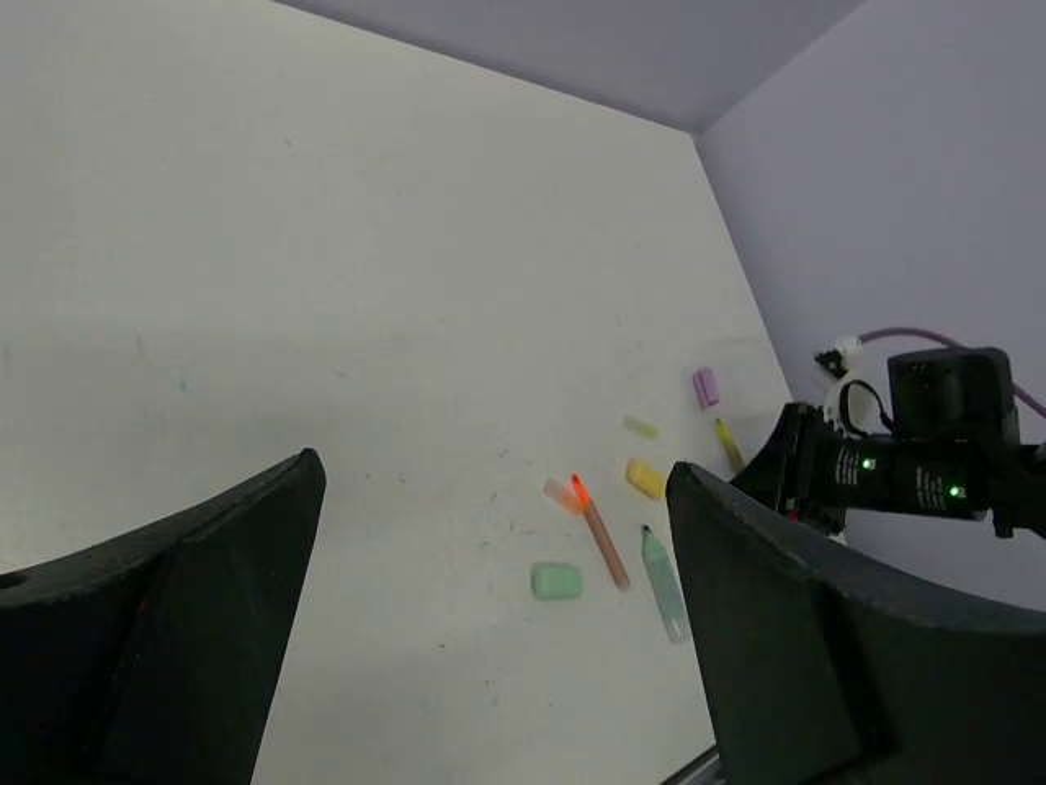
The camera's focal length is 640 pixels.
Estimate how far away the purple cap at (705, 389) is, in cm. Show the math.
Real size ~ 4.3 cm
Endpoints: (700, 368), (710, 406)
Size in the image = sqrt((710 - 700)**2 + (406 - 368)**2) = 39 px
Depth = focal length * real size / size in the image = 640 * 4.3 / 39 = 70.6 cm
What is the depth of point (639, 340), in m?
0.676
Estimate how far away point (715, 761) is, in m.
0.543
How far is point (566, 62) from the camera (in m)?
0.715
